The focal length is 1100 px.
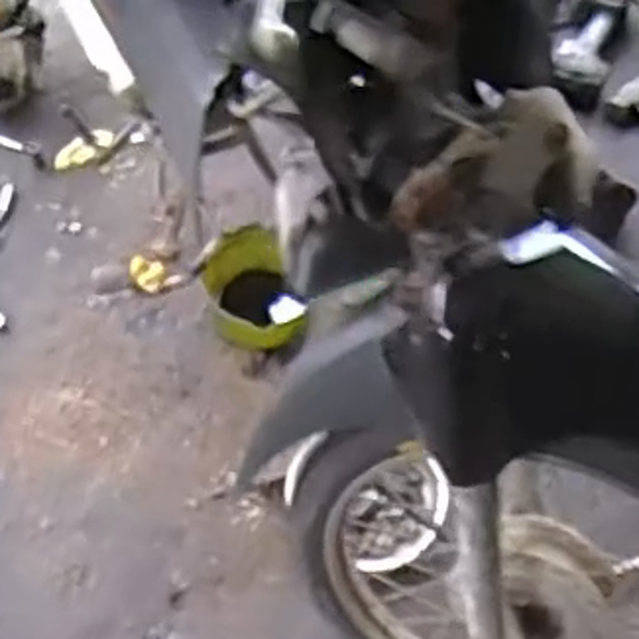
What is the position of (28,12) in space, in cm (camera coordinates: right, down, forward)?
(-47.1, -49.6, 179.8)

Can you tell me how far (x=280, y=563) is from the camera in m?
1.43

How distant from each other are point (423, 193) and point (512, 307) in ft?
0.42

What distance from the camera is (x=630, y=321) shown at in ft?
2.93

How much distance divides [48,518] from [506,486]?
25.39 inches

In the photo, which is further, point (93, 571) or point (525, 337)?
point (93, 571)

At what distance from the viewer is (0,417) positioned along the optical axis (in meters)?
1.55

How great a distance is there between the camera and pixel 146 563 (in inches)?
56.94

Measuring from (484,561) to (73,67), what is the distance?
1.15 metres

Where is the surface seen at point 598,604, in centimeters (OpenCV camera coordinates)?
(28.6, 29.2, 112.4)

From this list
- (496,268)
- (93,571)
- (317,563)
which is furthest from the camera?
(93,571)

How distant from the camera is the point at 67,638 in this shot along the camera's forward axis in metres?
1.39

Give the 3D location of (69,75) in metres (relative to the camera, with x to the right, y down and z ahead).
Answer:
(-0.412, -0.402, 1.830)

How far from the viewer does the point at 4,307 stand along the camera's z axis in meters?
1.64

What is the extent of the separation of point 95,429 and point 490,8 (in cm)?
91.8

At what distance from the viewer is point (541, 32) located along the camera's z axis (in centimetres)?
85.0

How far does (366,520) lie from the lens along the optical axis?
4.856 ft

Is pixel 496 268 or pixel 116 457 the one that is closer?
pixel 496 268

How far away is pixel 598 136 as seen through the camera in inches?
75.23

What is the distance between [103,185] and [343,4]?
1.04m

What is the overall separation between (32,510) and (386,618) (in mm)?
516

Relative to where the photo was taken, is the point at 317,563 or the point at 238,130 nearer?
the point at 317,563

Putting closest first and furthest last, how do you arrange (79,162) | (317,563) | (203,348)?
(317,563), (203,348), (79,162)
